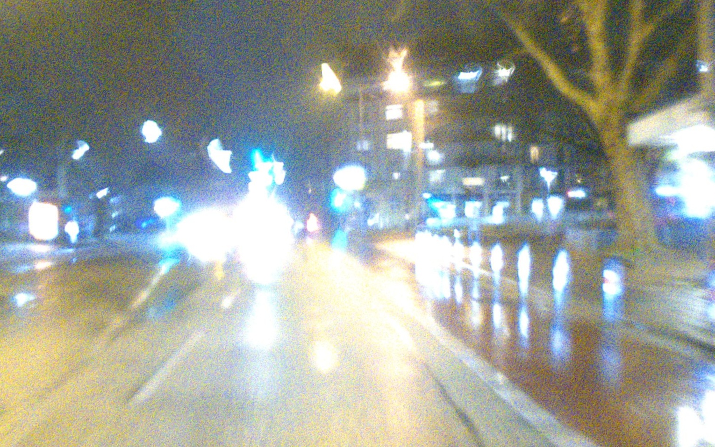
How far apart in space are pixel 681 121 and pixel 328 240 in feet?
141

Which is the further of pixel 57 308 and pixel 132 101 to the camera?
pixel 132 101

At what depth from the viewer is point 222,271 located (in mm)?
17667

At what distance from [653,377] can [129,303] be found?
8212 mm

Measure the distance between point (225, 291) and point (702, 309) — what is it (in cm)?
776

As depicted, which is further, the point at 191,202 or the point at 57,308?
the point at 191,202

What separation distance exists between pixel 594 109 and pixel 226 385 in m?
17.1

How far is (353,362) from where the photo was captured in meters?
7.33

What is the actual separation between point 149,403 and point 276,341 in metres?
2.82

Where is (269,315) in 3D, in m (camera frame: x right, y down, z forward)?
(-1.23, 1.22, 10.46)

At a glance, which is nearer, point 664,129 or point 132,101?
point 664,129

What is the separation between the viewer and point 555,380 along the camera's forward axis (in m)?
6.69

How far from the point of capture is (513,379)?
6.69m

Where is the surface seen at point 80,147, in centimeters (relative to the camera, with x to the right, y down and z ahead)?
(-1979, -515, 5314)

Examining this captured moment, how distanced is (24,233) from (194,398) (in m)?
46.9

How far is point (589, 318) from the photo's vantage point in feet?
35.7

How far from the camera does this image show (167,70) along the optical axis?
4870 cm

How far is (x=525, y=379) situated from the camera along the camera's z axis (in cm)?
660

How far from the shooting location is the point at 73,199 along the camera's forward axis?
46836 millimetres

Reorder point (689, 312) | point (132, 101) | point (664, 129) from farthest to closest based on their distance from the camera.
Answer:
1. point (132, 101)
2. point (664, 129)
3. point (689, 312)

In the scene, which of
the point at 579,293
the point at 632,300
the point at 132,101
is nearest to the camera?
the point at 632,300

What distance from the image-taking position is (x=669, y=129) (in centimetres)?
1775

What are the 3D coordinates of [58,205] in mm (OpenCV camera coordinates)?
(-18538, -1037, 46180)
